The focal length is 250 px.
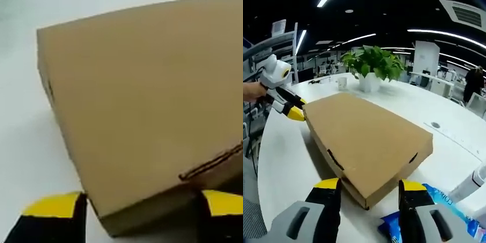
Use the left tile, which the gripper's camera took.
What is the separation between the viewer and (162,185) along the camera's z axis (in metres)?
0.10

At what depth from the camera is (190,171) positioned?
0.11m

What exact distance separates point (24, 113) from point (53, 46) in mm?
112

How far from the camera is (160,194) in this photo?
0.10m

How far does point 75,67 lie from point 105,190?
0.257 ft

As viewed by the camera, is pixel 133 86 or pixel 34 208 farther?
pixel 133 86

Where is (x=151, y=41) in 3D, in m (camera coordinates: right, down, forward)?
(0.020, -0.054, 0.159)

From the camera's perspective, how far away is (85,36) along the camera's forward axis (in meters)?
0.17

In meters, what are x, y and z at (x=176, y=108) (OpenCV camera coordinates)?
(0.029, -0.007, 0.126)

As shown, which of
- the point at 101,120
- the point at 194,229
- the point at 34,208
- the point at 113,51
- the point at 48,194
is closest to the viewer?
the point at 34,208

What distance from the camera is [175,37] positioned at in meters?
0.16

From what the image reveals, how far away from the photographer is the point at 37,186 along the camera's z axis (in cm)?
20.0

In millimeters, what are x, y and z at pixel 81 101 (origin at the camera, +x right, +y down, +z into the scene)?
(-21, -11, 130)

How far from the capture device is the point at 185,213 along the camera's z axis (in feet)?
0.60

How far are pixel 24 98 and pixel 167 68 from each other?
7.12 inches

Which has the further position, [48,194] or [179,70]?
[48,194]

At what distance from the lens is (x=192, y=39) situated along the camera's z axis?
0.525ft

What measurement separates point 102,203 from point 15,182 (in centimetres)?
13.6

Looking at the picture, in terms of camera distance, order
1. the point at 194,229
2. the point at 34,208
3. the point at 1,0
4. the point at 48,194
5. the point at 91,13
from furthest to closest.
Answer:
the point at 1,0 → the point at 91,13 → the point at 48,194 → the point at 194,229 → the point at 34,208

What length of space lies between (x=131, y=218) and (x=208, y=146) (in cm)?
5.1

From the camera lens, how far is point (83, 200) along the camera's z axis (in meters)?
0.11

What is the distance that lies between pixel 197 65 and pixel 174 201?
0.274ft

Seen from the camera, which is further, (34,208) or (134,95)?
(134,95)
